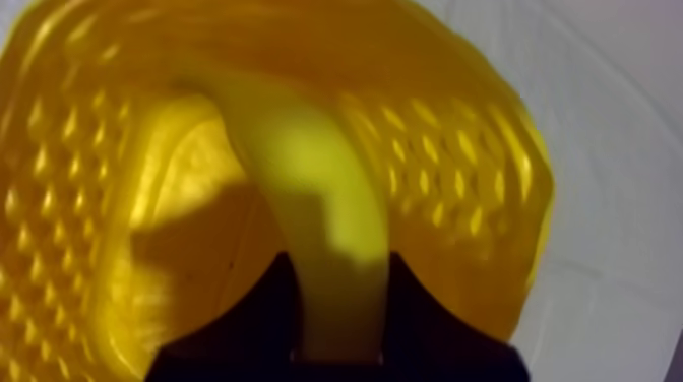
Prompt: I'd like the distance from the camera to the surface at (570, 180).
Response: 27.4 cm

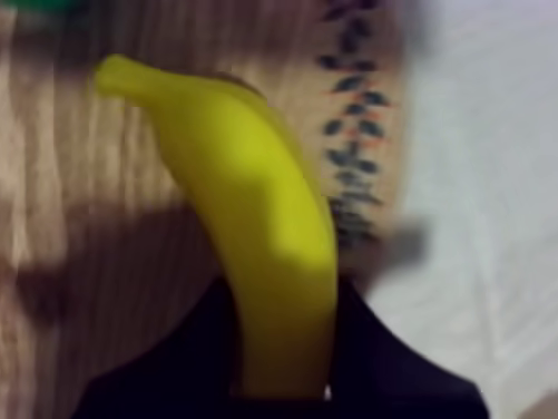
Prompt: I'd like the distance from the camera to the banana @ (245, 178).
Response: 11.1 cm

